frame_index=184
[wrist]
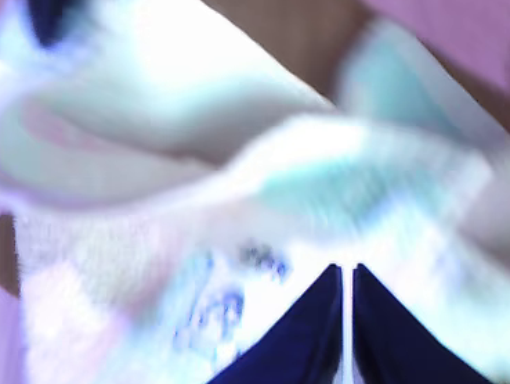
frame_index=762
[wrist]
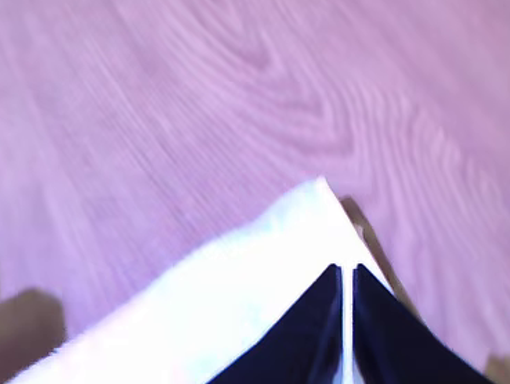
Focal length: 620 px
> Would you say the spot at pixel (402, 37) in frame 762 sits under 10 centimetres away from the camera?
no
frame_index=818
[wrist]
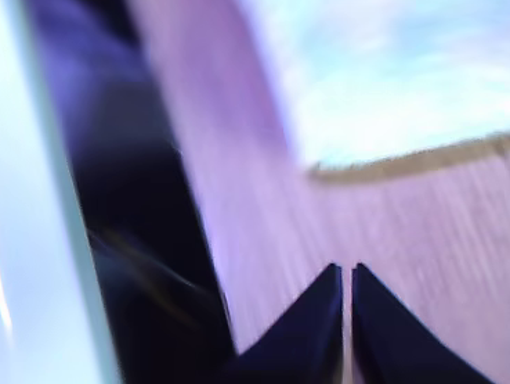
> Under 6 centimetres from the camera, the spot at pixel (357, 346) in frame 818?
no
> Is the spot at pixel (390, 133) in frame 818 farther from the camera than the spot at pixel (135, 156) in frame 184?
no
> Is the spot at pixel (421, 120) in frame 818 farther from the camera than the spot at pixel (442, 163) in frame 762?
no
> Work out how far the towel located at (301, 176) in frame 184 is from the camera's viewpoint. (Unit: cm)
around 21.9 centimetres
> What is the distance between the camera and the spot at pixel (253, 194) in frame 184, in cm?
around 21.7 centimetres
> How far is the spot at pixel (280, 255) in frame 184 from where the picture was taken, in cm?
around 20.6 centimetres
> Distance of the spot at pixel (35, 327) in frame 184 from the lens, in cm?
around 21.1 centimetres
